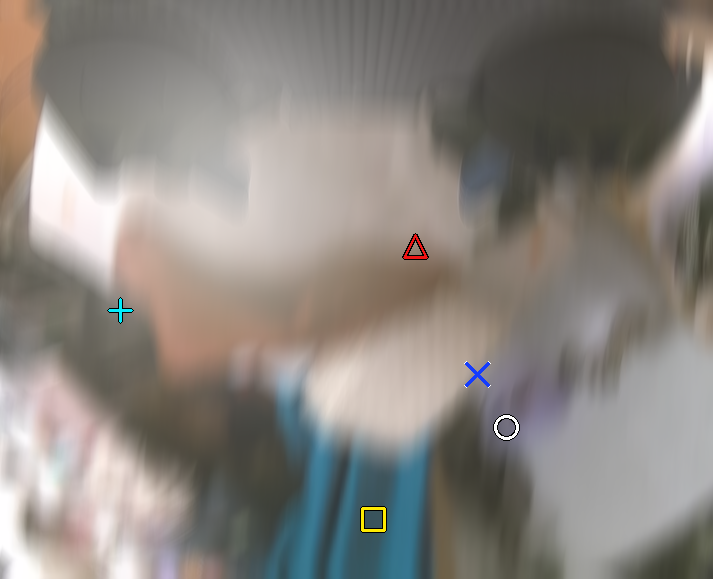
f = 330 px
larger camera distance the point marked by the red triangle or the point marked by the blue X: the point marked by the blue X
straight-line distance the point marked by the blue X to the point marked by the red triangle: 25.7 centimetres
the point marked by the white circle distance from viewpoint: 136.1 centimetres
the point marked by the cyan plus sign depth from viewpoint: 78.5 centimetres
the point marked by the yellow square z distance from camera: 42.3 centimetres
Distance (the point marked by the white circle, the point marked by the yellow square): 120.8 centimetres
